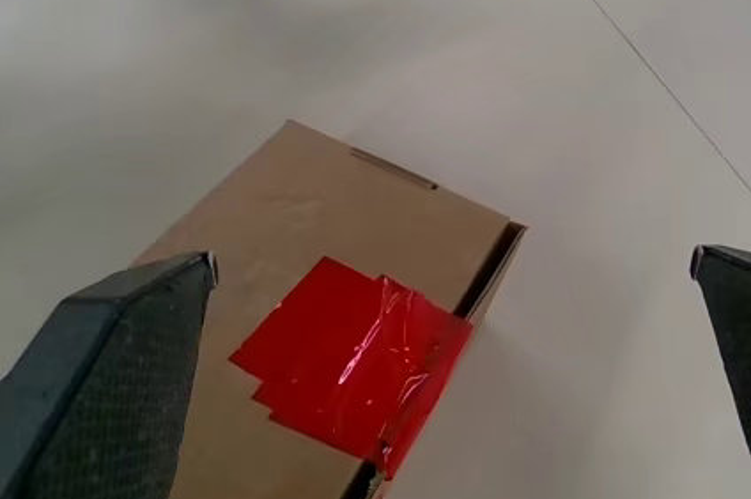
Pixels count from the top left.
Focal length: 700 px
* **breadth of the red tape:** 50 mm
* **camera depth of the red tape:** 184 mm
